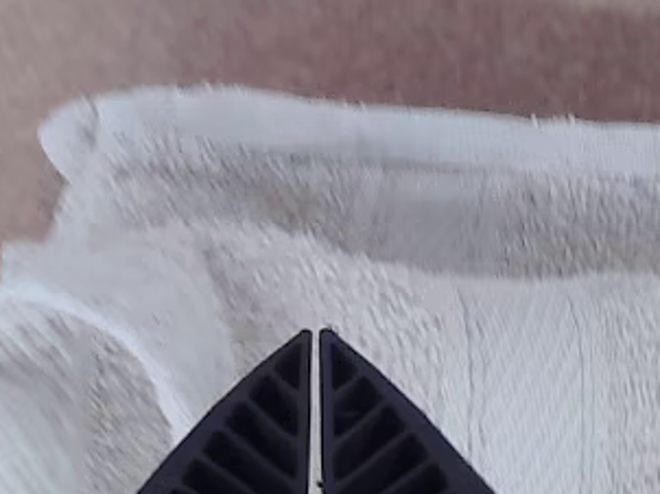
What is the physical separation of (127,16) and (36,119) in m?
0.033

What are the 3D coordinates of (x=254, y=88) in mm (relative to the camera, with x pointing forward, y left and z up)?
(272, 17, 36)

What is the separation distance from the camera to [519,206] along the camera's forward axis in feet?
0.807

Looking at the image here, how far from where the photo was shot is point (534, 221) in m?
0.245

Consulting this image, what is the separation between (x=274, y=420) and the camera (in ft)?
0.455

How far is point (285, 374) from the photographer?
0.147 m

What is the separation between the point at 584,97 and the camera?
26.3cm

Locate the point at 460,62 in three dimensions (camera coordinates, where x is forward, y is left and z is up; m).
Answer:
(0.268, -0.029, 0.041)

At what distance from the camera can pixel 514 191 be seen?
0.246 m

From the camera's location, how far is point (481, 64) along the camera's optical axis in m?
0.268

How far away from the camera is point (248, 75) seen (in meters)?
0.273

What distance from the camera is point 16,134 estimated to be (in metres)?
0.276

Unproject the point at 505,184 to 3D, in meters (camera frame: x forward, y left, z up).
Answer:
(0.247, -0.036, 0.013)
